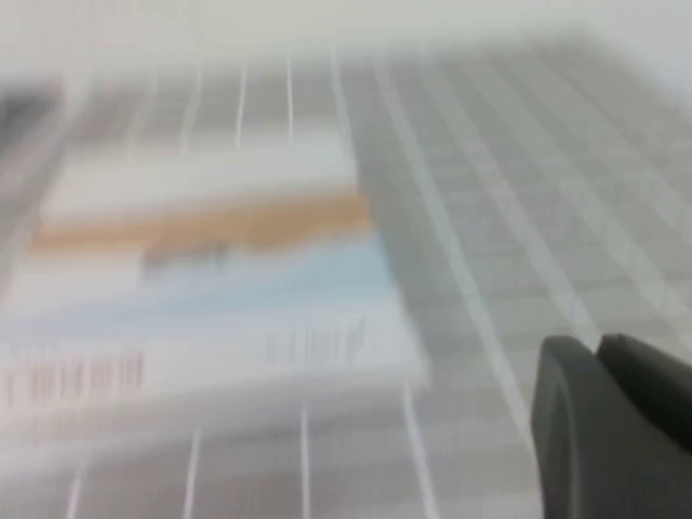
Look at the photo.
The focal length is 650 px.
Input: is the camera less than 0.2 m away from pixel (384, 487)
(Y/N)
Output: N
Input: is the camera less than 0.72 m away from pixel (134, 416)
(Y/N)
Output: Y
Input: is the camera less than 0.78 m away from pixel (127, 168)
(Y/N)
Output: Y
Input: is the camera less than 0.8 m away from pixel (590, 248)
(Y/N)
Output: Y
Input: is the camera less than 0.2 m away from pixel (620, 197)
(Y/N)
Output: N
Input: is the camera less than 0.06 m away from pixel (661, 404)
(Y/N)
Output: N
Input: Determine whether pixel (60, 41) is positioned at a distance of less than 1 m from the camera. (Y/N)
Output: Y
